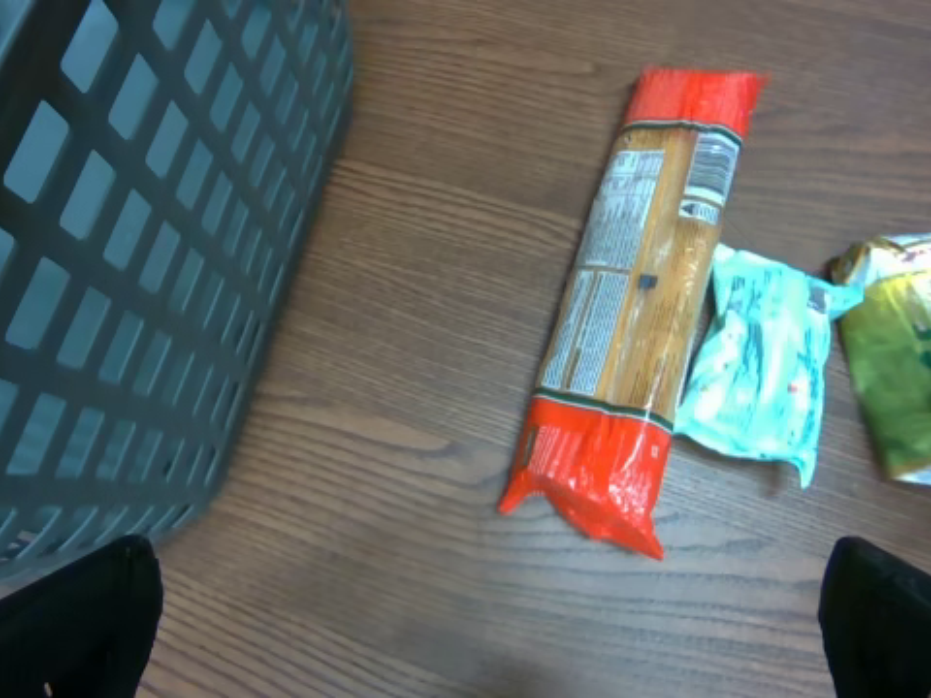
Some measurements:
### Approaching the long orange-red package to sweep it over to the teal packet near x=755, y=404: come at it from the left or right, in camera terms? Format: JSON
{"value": "left"}

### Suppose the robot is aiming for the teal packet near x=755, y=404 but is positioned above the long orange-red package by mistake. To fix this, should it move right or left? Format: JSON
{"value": "right"}

